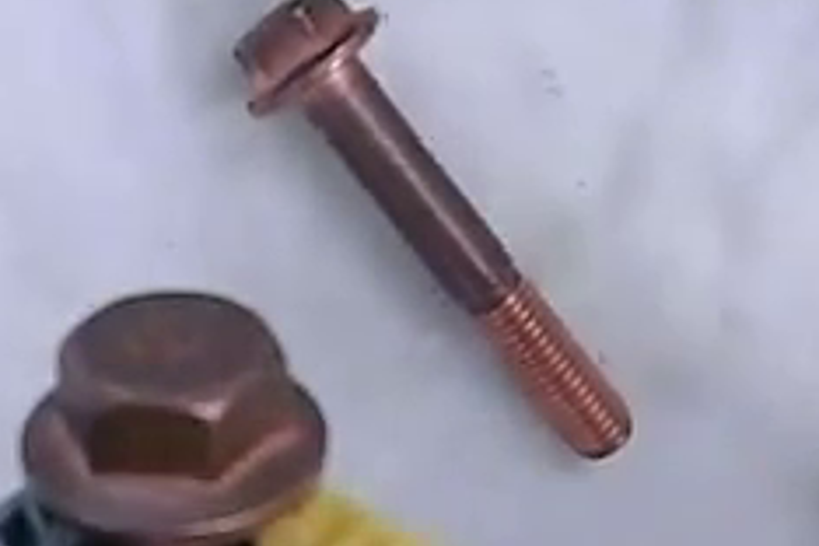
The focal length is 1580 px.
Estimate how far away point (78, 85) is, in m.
0.21
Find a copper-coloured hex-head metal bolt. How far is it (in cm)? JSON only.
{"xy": [299, 57], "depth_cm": 19.4}
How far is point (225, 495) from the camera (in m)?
0.11
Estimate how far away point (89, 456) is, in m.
0.11
